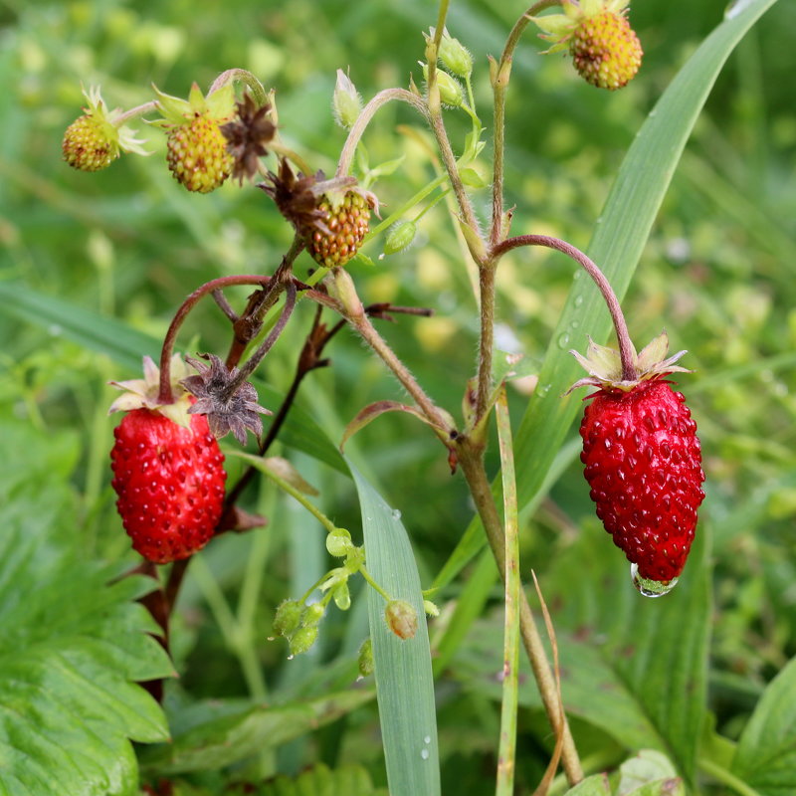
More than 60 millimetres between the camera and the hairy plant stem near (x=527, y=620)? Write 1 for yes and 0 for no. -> 1
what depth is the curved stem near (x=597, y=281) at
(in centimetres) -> 10.8
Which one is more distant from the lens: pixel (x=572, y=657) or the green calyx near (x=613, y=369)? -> pixel (x=572, y=657)
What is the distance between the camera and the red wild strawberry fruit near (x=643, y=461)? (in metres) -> 0.107
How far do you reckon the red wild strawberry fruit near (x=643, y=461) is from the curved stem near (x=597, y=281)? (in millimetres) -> 13
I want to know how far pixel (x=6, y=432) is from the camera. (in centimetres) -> 15.0
